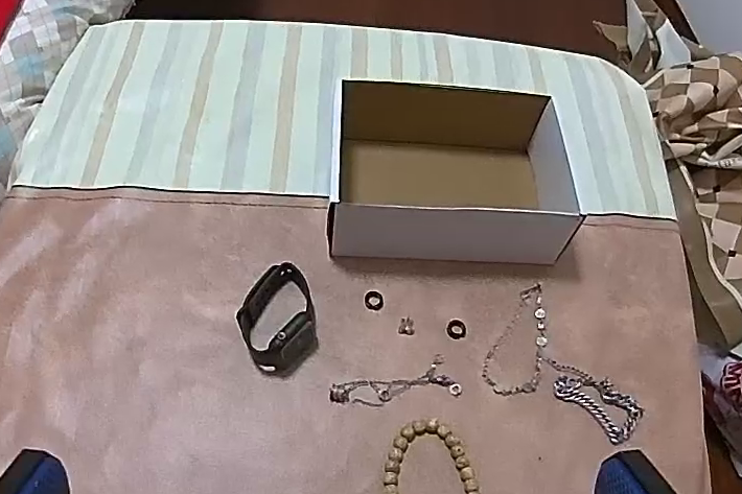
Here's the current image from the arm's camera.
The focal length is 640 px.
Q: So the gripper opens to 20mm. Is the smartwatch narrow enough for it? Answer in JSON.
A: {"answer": false}
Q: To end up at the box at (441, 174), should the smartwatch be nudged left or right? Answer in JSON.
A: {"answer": "right"}
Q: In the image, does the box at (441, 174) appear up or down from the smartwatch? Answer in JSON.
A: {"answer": "up"}
